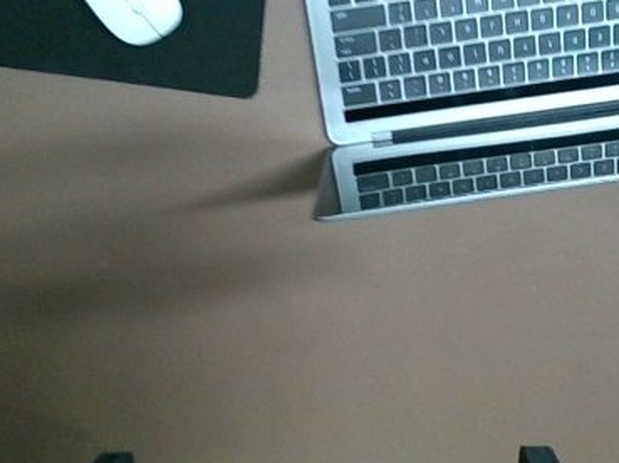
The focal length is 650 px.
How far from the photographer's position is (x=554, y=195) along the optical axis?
511 millimetres

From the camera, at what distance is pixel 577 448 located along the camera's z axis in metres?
0.595

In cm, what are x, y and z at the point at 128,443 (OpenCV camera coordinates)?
(-16.4, 19.4, 61.4)

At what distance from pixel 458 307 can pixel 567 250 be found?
0.103 m

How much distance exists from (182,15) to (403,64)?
0.543ft

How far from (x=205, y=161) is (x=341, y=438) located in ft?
0.927

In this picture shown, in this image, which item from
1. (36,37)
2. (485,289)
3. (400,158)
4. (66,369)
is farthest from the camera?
(66,369)

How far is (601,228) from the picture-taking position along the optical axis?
1.703 ft

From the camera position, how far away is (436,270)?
0.540 meters

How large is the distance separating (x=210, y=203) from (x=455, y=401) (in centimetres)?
28.1

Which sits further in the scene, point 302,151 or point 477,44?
point 302,151

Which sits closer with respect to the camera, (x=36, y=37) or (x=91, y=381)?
(x=36, y=37)

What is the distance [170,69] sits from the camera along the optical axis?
49.5 cm

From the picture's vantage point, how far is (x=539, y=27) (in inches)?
18.19

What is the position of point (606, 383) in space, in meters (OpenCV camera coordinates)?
(0.270, 0.138, 0.569)

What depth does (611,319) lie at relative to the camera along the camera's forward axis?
54.7 centimetres

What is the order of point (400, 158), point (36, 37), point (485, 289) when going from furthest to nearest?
1. point (485, 289)
2. point (36, 37)
3. point (400, 158)

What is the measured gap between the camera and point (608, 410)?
0.579 m

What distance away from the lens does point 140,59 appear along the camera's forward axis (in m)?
0.493

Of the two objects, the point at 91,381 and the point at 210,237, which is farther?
the point at 91,381

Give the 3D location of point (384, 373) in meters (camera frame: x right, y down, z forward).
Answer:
(0.068, 0.126, 0.577)

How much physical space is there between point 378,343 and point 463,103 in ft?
0.718

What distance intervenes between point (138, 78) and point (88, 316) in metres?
0.209
